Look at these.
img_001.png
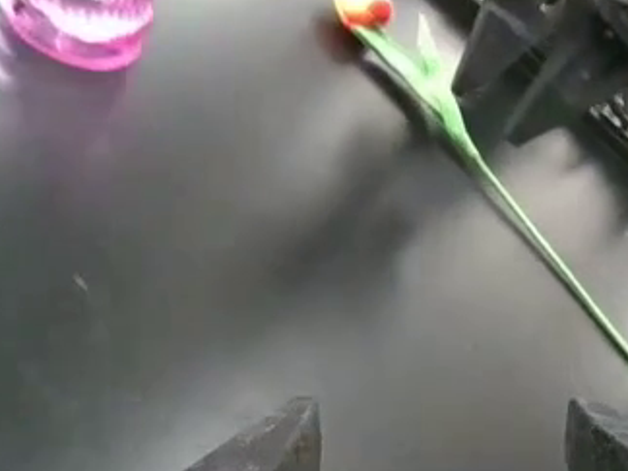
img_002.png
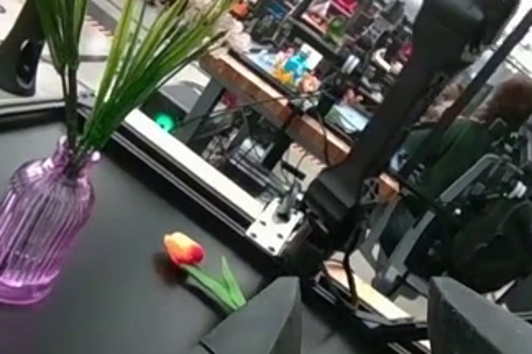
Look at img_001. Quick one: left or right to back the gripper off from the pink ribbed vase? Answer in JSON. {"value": "right"}
